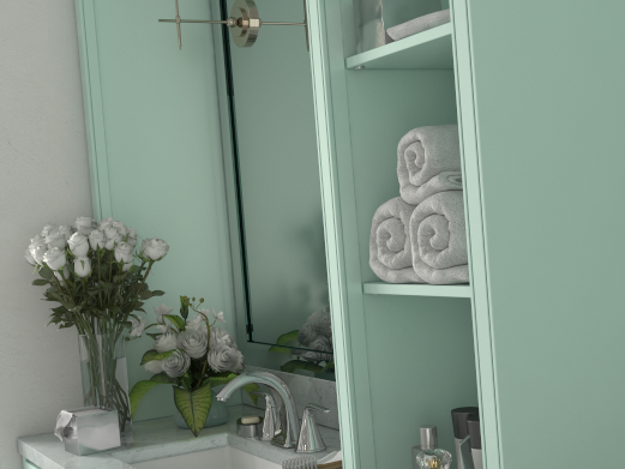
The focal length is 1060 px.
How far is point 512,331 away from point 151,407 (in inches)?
77.6

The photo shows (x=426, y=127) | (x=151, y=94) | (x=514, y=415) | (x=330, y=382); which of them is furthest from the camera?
(x=151, y=94)

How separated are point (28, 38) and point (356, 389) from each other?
182 cm

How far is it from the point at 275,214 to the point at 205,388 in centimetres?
56

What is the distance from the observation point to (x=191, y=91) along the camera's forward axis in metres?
3.42

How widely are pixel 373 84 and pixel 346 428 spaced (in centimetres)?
64

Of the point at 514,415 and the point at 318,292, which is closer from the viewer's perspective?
the point at 514,415

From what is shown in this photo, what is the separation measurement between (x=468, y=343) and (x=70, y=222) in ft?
5.31

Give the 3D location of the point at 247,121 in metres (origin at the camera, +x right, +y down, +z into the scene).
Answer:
(-0.20, -0.35, 3.30)

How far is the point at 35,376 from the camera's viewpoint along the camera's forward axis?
10.6 ft

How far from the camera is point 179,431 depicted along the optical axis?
3086mm

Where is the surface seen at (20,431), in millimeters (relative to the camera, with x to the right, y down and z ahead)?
(-873, 590, 3196)

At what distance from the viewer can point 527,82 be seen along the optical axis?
1591 millimetres

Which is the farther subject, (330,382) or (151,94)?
(151,94)

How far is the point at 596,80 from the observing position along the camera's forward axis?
1.65 metres

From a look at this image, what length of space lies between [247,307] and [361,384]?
1479 millimetres

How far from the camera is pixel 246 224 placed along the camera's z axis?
11.0 feet

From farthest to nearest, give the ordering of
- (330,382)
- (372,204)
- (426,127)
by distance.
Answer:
(330,382) > (372,204) > (426,127)

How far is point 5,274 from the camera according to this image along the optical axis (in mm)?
3190

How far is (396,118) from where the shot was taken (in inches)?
79.2

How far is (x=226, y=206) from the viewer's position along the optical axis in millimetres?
3463

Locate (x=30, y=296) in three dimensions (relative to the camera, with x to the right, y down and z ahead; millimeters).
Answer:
(-848, 189, 3221)

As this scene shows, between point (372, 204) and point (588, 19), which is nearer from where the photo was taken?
point (588, 19)
